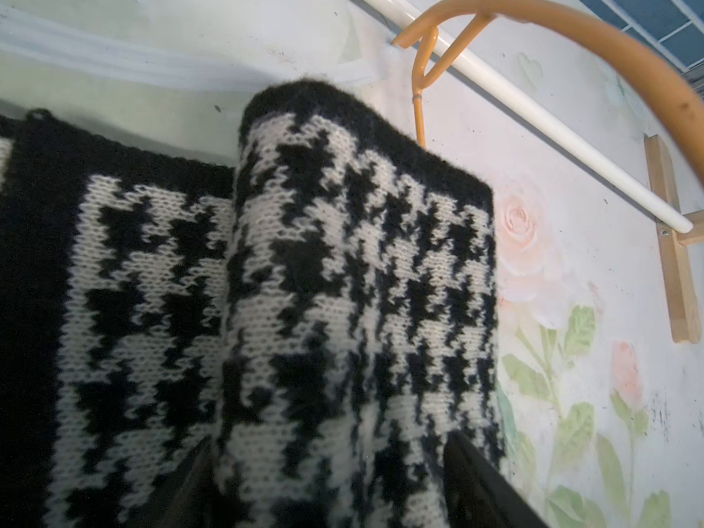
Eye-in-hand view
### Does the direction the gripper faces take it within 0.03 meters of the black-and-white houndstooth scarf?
No

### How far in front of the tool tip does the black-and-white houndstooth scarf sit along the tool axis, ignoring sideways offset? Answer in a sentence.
To be level with the black-and-white houndstooth scarf, the gripper must still advance 0.024 meters.

